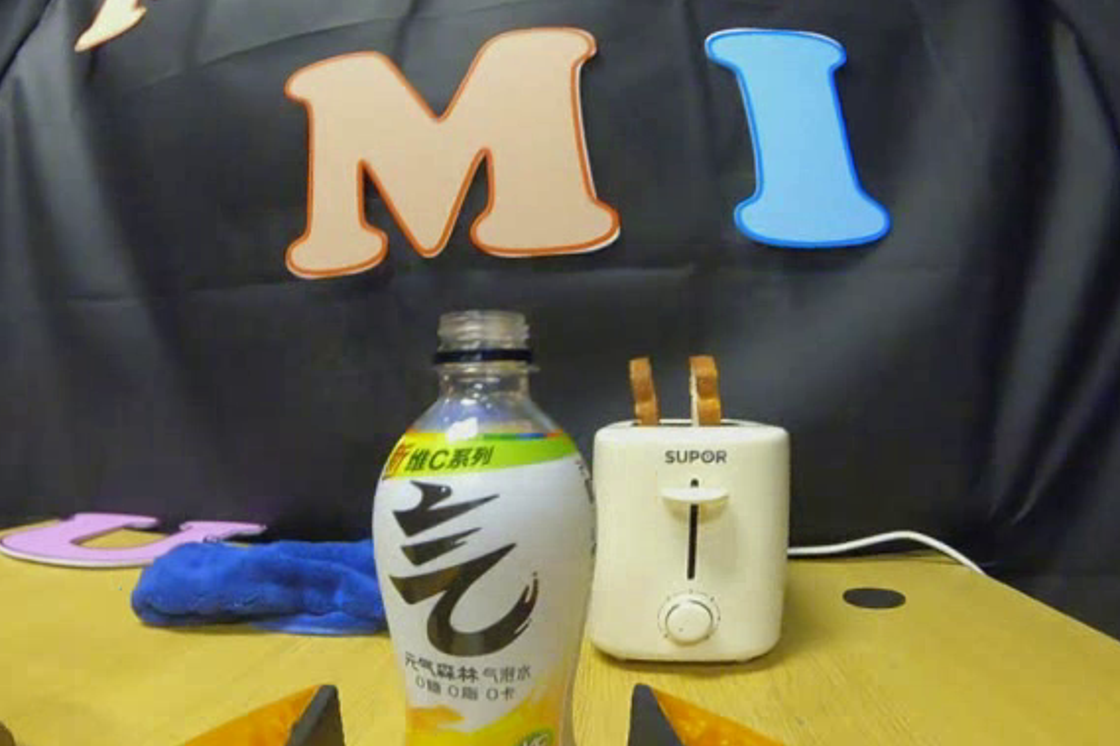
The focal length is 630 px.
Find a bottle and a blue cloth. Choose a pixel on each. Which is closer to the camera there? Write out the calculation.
Bottle: pixel (487, 502), depth ≈ 15.1 cm
Blue cloth: pixel (294, 587), depth ≈ 44.8 cm
Compare the depths: 15.1 < 44.8
Closer to the camera: bottle
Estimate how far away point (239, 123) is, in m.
0.730
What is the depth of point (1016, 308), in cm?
49.2
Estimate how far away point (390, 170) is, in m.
0.686
